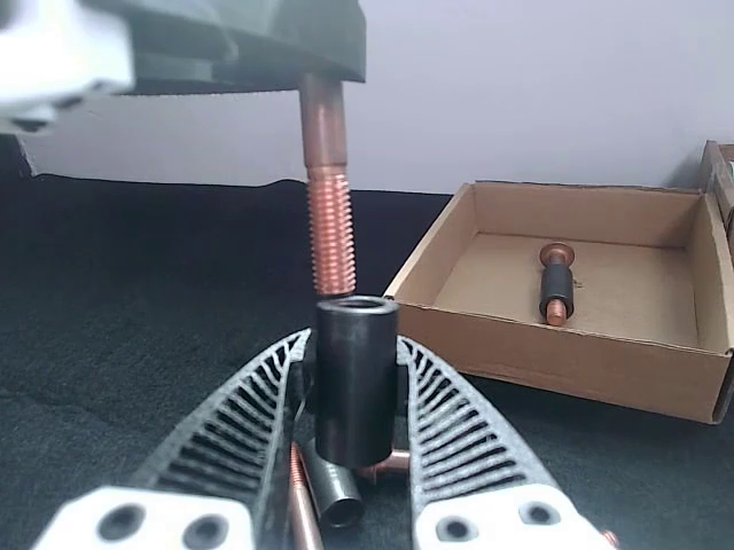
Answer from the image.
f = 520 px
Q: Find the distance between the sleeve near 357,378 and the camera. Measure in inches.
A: 4.7
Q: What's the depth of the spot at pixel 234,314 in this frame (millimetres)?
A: 365
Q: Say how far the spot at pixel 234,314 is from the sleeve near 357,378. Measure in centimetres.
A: 26.2
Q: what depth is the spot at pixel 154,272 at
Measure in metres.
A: 0.445
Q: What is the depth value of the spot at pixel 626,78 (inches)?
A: 15.2
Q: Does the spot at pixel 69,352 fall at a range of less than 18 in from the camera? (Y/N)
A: Y
